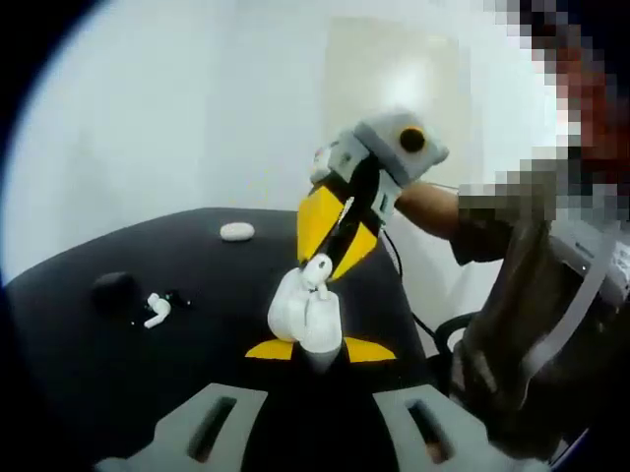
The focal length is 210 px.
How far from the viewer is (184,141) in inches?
23.57

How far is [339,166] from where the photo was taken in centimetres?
15.1

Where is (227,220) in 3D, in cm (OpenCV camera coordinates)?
(-25.4, -6.1, 52.6)

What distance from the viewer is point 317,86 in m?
0.601

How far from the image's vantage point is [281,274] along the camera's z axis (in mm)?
233

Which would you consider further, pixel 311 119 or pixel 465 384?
pixel 311 119

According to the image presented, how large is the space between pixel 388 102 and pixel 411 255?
0.567 meters

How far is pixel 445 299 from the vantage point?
2.481 ft

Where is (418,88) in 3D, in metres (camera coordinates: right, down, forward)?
(0.355, -0.563, 0.544)

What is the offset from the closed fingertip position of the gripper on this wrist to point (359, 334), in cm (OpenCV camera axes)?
(3.1, 1.8, 2.0)

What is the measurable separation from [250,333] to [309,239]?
0.267 feet

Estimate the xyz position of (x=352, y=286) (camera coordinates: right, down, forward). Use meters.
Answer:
(0.034, 0.047, 0.220)

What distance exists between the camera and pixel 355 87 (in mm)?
584

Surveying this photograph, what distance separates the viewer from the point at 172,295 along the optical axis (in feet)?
0.503

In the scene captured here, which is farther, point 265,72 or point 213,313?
point 265,72

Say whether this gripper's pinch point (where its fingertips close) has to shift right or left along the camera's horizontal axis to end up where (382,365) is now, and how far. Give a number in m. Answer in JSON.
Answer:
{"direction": "right", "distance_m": 0.028}

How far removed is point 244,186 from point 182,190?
0.839 feet

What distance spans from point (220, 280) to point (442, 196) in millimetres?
332

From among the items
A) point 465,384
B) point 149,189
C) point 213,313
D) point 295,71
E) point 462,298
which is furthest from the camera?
point 462,298

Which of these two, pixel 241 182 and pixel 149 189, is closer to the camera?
pixel 149 189

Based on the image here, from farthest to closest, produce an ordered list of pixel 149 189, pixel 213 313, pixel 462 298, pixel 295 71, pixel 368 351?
pixel 462 298 > pixel 295 71 > pixel 149 189 > pixel 213 313 > pixel 368 351

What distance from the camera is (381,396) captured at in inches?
2.12

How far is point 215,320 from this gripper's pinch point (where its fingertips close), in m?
0.085

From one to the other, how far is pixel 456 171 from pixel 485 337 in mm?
623

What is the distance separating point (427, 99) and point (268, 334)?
2.736 ft

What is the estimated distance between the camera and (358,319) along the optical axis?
16.4 centimetres

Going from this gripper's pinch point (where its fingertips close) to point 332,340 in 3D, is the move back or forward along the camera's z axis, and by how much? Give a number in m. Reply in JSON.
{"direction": "back", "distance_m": 0.031}
